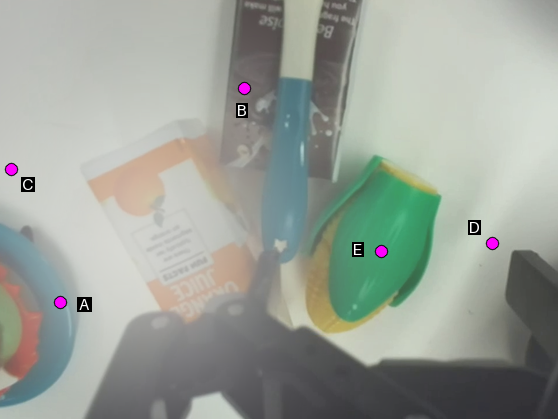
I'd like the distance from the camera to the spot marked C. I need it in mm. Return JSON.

{"estimate_mm": 199}

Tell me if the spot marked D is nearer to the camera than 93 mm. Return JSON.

{"estimate": false}

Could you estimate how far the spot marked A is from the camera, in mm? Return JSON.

{"estimate_mm": 197}

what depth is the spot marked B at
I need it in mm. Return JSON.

{"estimate_mm": 160}

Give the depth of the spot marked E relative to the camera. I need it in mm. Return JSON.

{"estimate_mm": 142}

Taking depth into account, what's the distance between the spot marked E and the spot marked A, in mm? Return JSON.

{"estimate_mm": 145}

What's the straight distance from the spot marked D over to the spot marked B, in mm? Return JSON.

{"estimate_mm": 130}

